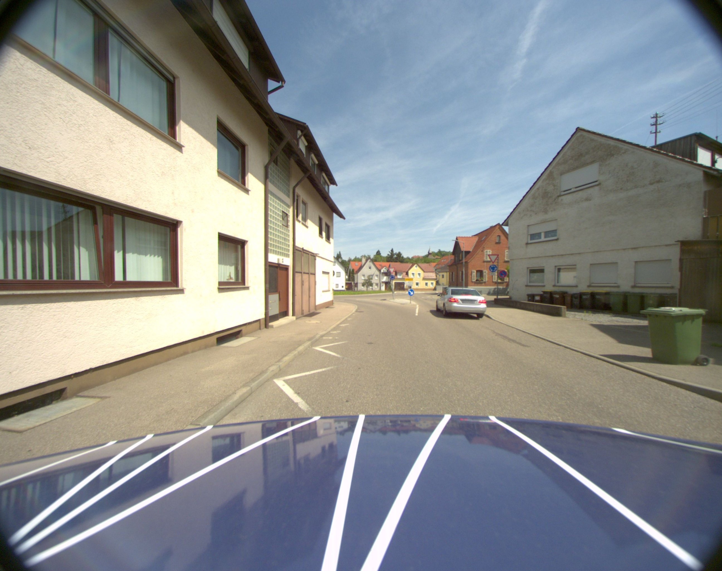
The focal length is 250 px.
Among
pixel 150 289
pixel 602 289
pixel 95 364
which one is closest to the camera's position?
pixel 95 364

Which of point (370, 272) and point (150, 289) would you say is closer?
point (150, 289)

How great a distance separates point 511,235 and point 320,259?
14.7 meters

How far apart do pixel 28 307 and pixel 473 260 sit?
37.3 meters

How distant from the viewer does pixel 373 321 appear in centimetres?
1277

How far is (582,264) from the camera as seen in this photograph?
15.1m

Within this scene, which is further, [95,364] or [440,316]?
[440,316]

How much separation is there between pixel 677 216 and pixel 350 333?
15.8m

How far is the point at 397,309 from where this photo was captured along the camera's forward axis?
19.7 meters

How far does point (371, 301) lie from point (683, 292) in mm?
23175

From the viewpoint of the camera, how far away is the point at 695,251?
10244 millimetres

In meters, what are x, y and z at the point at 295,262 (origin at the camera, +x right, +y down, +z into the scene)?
(-2.92, -1.12, 11.01)

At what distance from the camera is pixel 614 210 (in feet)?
44.9

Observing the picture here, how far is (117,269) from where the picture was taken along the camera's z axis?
425cm

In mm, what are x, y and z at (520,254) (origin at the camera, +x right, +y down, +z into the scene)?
(11687, -2460, 18729)

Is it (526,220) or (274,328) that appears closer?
(274,328)

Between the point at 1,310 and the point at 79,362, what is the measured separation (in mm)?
986

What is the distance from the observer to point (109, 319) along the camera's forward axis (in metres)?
3.71

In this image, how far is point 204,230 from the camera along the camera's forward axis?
5.60 metres

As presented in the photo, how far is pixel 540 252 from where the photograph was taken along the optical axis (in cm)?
1735

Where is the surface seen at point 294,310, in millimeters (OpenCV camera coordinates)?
(-2851, 911, 10596)

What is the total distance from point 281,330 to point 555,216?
18175mm

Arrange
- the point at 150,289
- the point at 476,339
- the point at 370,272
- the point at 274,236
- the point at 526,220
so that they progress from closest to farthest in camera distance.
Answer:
the point at 150,289 → the point at 476,339 → the point at 274,236 → the point at 526,220 → the point at 370,272
